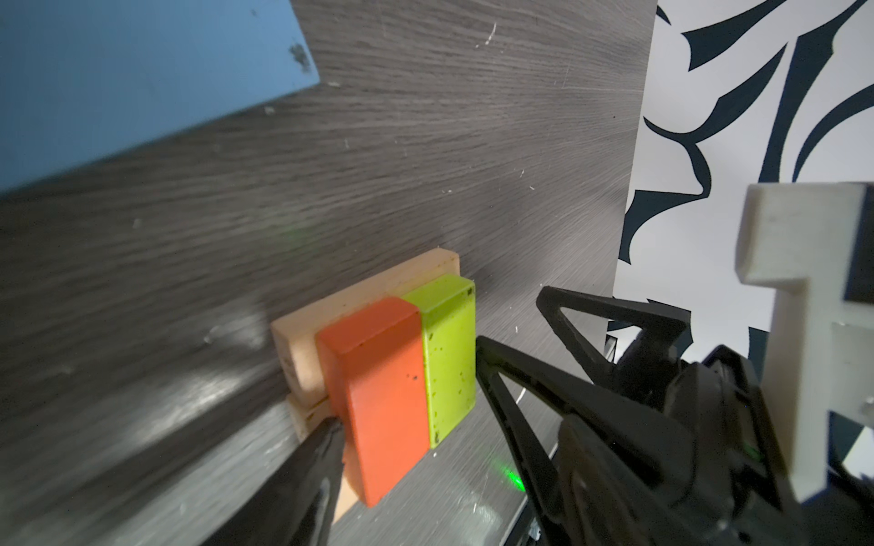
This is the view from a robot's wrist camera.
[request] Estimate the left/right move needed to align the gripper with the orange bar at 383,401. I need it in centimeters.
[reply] 1.9 centimeters left.
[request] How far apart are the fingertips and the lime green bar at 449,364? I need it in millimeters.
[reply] Something like 26 millimeters.
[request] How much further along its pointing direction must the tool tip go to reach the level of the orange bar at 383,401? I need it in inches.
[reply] About 0.2 inches along the axis.
